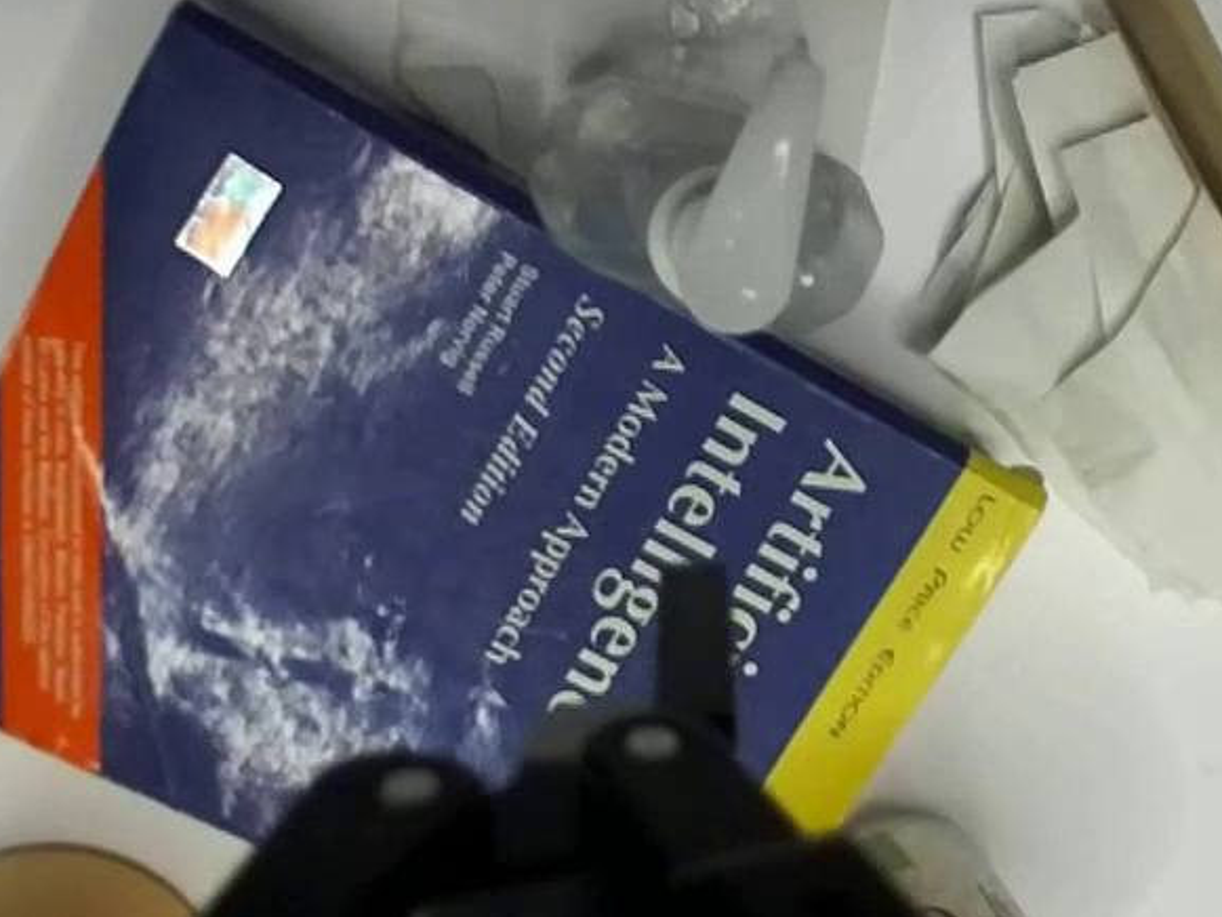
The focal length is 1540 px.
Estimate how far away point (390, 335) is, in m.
0.368
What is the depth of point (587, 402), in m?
0.378
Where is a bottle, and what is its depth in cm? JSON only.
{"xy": [697, 198], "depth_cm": 26.0}
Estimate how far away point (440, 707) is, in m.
0.396
